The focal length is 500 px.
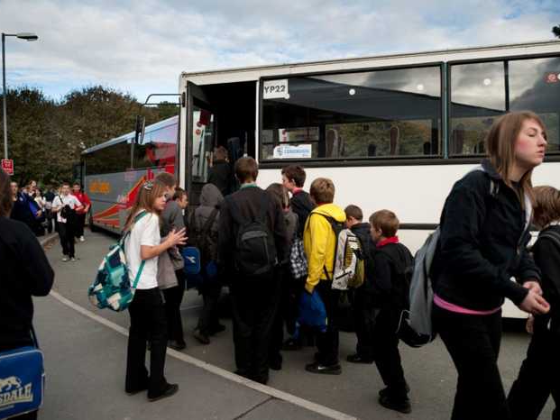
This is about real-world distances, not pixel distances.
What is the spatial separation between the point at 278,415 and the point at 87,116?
130ft

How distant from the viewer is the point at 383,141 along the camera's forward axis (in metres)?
5.99

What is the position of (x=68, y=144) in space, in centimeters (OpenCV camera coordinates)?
(-1471, -456, 3492)

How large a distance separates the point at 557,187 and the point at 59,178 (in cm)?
3461

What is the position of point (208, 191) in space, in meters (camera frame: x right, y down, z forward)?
(-0.83, -0.22, 5.80)

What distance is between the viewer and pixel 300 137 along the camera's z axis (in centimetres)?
641

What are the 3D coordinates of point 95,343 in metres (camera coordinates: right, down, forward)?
(-2.07, 1.50, 5.61)

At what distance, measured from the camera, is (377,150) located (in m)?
5.99

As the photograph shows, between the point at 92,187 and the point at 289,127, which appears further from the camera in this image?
the point at 92,187

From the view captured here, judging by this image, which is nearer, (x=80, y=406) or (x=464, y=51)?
(x=80, y=406)

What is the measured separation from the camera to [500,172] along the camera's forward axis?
2.30 metres

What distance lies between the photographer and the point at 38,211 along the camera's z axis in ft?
50.9

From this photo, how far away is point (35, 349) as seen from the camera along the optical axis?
2.63 m

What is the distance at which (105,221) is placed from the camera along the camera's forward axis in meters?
19.4

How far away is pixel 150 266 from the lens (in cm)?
395

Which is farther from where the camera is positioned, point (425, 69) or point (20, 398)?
point (425, 69)

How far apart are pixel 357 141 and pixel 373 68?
91 centimetres

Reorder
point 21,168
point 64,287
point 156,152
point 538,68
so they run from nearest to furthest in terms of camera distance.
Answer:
point 538,68 → point 64,287 → point 156,152 → point 21,168

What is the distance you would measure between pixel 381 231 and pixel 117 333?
11.9 ft

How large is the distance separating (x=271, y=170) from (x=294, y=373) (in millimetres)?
2711

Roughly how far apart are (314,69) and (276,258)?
9.89 ft

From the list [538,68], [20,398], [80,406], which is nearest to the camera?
[20,398]

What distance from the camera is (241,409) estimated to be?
3755 millimetres
